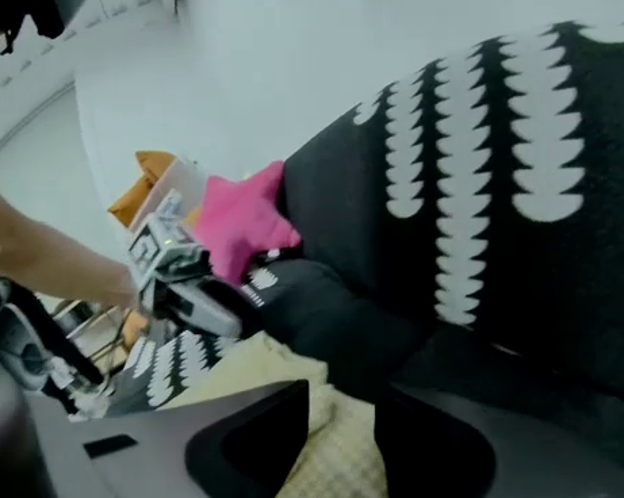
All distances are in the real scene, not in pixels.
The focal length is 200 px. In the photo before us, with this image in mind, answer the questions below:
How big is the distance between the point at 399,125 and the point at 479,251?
0.155 metres

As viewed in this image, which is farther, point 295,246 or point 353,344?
point 295,246

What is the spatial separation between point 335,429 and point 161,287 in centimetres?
22.9

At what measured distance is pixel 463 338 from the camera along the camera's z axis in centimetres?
14.5

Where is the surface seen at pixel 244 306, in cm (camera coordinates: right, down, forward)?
(-9.5, 7.7, 27.0)

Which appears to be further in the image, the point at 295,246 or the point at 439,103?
the point at 295,246

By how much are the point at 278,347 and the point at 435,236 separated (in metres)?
0.224

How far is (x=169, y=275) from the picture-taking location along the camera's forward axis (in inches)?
8.57

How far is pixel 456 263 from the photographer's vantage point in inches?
6.28

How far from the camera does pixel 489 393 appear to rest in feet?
0.294

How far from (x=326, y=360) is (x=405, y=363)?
0.281 feet

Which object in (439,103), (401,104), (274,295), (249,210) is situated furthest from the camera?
(249,210)

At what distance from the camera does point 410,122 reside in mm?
184

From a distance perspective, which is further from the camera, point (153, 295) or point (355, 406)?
point (153, 295)

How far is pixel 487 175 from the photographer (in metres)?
0.122

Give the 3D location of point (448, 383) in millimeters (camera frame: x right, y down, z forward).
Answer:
(104, 102, 113)

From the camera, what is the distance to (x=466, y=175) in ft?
0.457

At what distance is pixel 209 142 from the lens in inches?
54.14

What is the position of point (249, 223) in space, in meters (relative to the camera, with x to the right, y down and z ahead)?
(-0.152, -0.063, 0.501)

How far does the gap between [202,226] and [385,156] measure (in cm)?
48.6

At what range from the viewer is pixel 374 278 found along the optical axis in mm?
282

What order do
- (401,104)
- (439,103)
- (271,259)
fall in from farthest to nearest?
(271,259) > (401,104) > (439,103)

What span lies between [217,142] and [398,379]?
1698 millimetres
